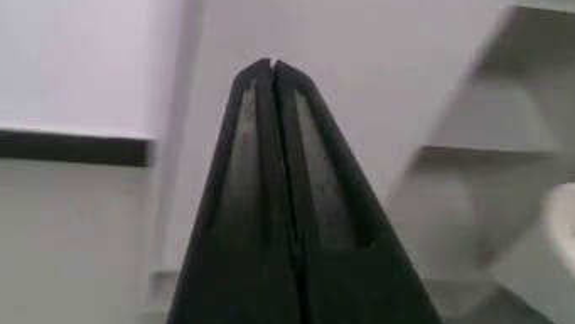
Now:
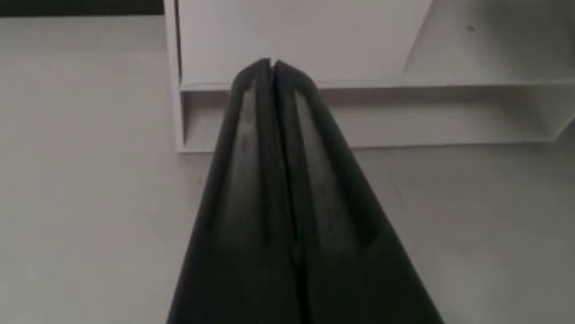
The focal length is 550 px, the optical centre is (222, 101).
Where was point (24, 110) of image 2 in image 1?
[11, 262]
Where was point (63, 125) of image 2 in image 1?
[46, 278]
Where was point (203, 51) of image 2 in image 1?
[178, 244]
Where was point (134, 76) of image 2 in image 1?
[110, 233]
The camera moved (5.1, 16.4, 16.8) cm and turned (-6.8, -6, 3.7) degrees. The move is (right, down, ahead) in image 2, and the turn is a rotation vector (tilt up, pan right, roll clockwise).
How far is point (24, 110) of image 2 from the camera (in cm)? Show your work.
Match in image 1: (11, 262)
Lens distortion: small
With the camera's turn undone = (11, 262) rotated by (6.8, 6, -3.7) degrees = (88, 200)
Parallax in y = 200 − 110 = 90 px
Pixels from centre = 200 − 101 = 99 px
Depth = (focal length × move down − pixels from centre × move ahead) / parallax = (550 × 16.4 − 99 × 16.8) / 90 = (9020 − 1663.2) / 90 = 7356.8 / 90 = 81.7 cm
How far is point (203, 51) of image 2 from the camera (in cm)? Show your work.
Match in image 1: (178, 244)
Lens distortion: small
With the camera's turn undone = (178, 244) rotated by (6.8, 6, -3.7) degrees = (243, 176)
Parallax in y = 176 − 51 = 125 px
Pixels from centre = 176 − 101 = 75 px
Depth = (focal length × move down − pixels from centre × move ahead) / parallax = (550 × 16.4 − 75 × 16.8) / 125 = (9020 − 1260) / 125 = 7760 / 125 = 62.1 cm
